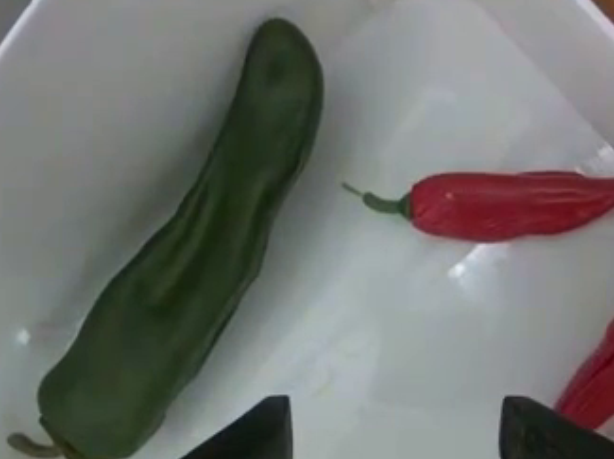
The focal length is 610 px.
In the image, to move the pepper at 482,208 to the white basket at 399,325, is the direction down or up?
down

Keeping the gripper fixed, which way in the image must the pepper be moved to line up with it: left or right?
left

